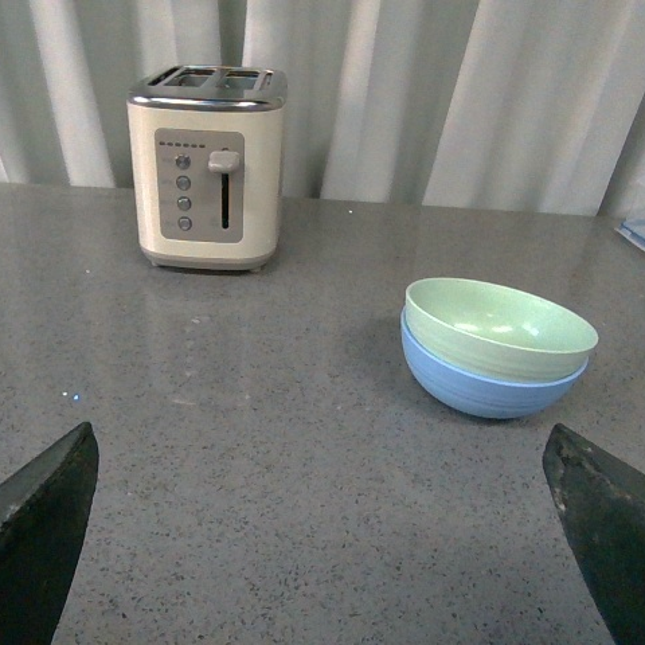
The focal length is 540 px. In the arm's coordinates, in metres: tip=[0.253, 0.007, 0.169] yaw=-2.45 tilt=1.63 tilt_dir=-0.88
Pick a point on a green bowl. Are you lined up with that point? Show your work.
Green bowl: pixel (503, 325)
Where the gripper would land, going straight down: below the picture
Gap right in the picture ≈ 0.194 m
Gap up in the picture ≈ 0.317 m
Picture right, in the arm's axes = (cos(yaw), sin(yaw)) = (cos(-2.45), sin(-2.45)) = (-0.770, -0.638)
Picture up, in the arm's axes = (-sin(yaw), cos(yaw)) = (0.638, -0.770)
Move = gap right × picture right + gap up × picture up = 0.194 × (-0.770, -0.638) + 0.317 × (0.638, -0.770) = (0.053, -0.368) m
Goal = tip + move = (0.253, 0.007) + (0.053, -0.368) = (0.306, -0.361) m
Distance to move = √(0.053² + (-0.368)²) = 0.372 m
Lined up (within 0.02 m)? 0.372 ≥ 0.02, so no
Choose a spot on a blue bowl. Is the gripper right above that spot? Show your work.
Blue bowl: pixel (470, 393)
Where the gripper would land, going straight down: below the picture
Gap right in the picture ≈ 0.136 m
Gap up in the picture ≈ 0.224 m
Picture right, in the arm's axes = (cos(yaw), sin(yaw)) = (cos(-2.45), sin(-2.45)) = (-0.770, -0.638)
Picture up, in the arm's axes = (-sin(yaw), cos(yaw)) = (0.638, -0.770)
Move = gap right × picture right + gap up × picture up = 0.136 × (-0.770, -0.638) + 0.224 × (0.638, -0.770) = (0.038, -0.259) m
Goal = tip + move = (0.253, 0.007) + (0.038, -0.259) = (0.291, -0.252) m
Distance to move = √(0.038² + (-0.259)²) = 0.262 m
Lined up (within 0.02 m)? 0.262 ≥ 0.02, so no
